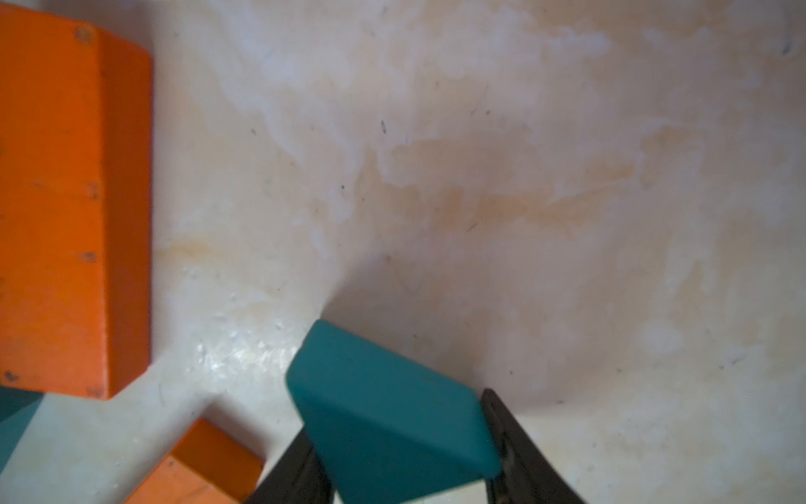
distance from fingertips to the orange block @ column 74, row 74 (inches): 4.7
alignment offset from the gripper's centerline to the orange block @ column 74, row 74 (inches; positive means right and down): -3.0, -3.6
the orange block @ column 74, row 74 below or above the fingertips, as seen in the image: above
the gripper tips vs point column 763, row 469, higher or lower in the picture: higher
